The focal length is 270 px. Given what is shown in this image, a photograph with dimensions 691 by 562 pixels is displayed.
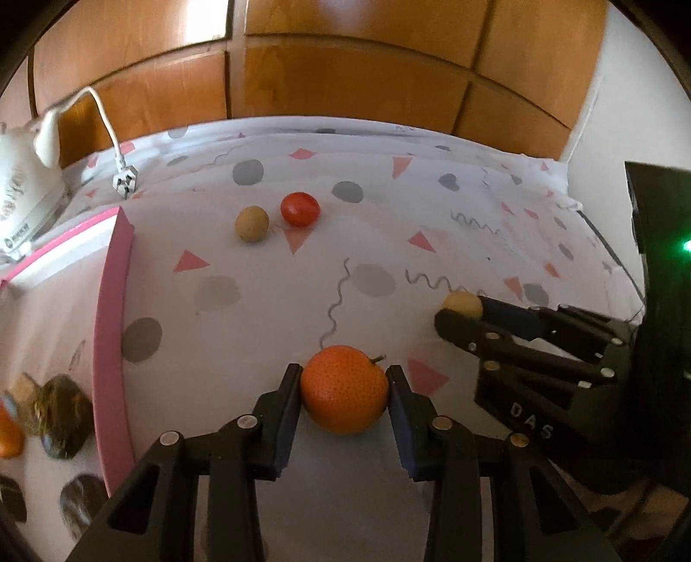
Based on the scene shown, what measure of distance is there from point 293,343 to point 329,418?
55 millimetres

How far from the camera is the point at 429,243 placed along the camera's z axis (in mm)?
214

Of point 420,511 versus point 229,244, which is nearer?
point 420,511

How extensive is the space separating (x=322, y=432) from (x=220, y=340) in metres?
0.07

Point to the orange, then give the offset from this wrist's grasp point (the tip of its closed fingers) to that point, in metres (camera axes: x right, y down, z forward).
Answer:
[344,391], offset (0.001, -0.002, -0.039)

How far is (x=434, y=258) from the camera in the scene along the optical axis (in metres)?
0.20

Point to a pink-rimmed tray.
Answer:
(113, 303)

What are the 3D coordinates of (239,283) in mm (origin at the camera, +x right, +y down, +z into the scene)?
(-64, -11, 157)

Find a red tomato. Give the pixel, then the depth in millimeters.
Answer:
(300, 209), 189 millimeters

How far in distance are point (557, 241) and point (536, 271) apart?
130 millimetres

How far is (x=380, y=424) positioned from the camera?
0.388 ft

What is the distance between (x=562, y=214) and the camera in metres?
0.34

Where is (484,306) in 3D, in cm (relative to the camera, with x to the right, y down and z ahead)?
(9.1, 0.3, 15.3)

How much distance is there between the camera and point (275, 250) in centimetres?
18.0

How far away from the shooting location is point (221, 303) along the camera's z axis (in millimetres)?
146

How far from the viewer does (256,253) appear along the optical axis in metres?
0.17

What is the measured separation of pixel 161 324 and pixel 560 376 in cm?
20.1

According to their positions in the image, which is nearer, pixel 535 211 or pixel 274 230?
pixel 274 230

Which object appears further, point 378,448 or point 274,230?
point 274,230

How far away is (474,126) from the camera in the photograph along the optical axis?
377 mm
